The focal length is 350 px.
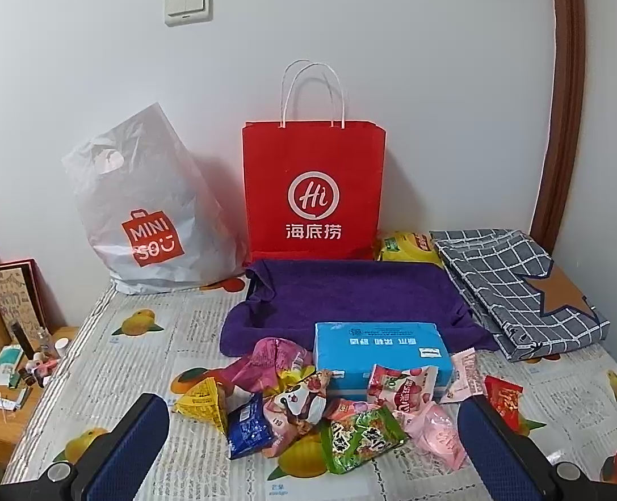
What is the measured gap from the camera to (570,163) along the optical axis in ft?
2.054

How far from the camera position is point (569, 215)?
2.157 ft

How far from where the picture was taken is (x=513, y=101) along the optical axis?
0.625 meters

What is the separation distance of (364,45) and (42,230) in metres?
0.794

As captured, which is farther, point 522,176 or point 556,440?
point 522,176

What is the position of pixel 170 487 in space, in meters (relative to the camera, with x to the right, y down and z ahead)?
(-0.135, 0.220, 0.256)

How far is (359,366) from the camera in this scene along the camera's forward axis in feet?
1.152

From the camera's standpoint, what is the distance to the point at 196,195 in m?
0.530

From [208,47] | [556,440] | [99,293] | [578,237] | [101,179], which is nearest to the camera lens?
[556,440]

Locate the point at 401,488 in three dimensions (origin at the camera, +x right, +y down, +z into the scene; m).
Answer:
(0.087, 0.218, 0.262)

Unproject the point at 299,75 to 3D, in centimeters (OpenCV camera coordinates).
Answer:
(-1.6, -32.5, 58.6)

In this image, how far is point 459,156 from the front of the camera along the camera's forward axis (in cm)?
67.6

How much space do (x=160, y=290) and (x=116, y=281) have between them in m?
0.099

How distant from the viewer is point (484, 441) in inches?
3.13

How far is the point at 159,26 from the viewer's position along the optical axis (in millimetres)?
510

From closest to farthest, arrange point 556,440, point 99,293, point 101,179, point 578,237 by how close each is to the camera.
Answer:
point 556,440
point 101,179
point 578,237
point 99,293

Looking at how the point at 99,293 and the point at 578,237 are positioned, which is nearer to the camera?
the point at 578,237

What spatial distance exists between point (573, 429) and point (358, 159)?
502mm

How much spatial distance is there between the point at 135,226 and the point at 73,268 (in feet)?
1.115

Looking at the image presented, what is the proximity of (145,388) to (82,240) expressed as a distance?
47.4cm

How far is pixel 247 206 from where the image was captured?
580 millimetres

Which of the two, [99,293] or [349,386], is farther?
[99,293]

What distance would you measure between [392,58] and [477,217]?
40.0cm
